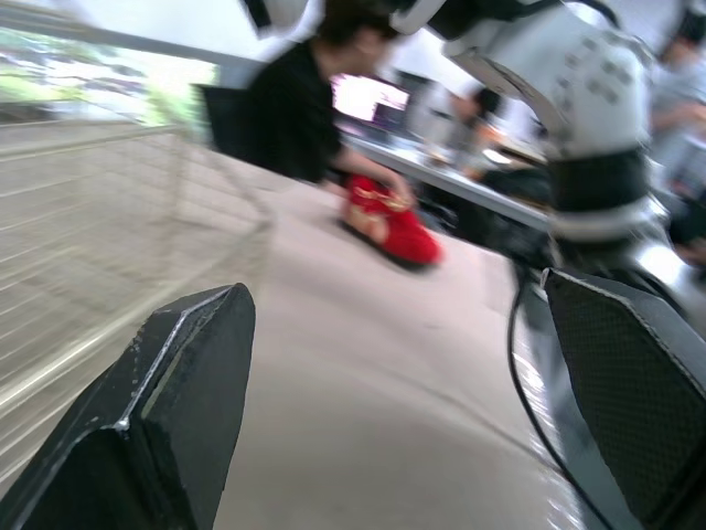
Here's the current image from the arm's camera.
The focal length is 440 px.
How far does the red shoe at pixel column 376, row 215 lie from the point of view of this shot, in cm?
Roughly 54.6 centimeters from the viewpoint.
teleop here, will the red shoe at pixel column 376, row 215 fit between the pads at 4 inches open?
Yes
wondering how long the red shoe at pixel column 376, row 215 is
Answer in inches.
My estimate is 5.5 inches.
